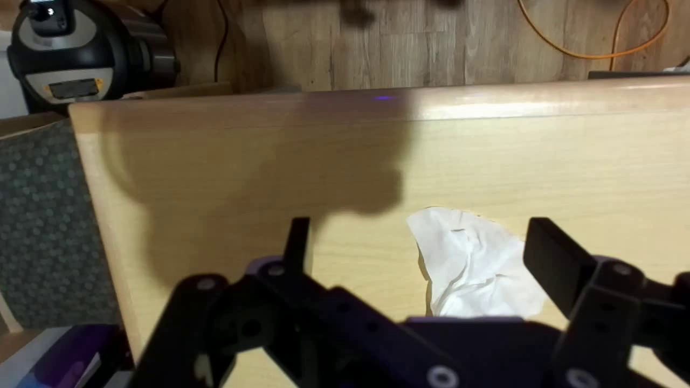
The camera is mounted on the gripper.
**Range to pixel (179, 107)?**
Maybe 35.0 centimeters.

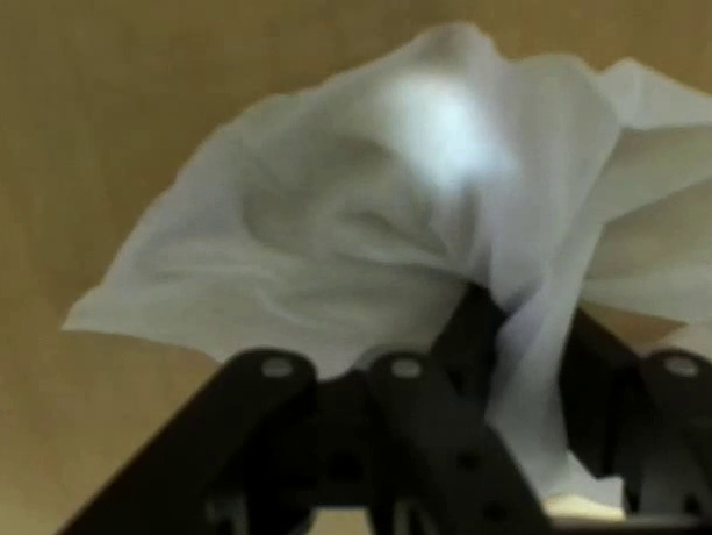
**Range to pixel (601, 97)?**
Maybe 14.0 centimeters.

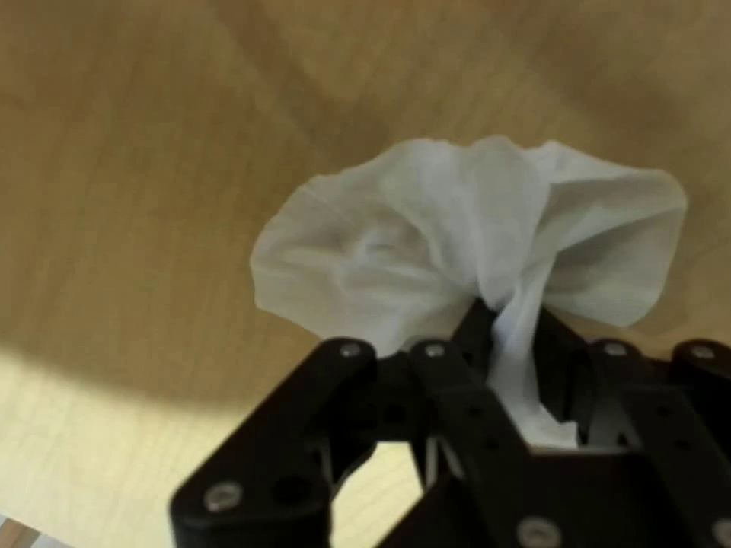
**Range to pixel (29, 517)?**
Maybe 38.6 centimeters.

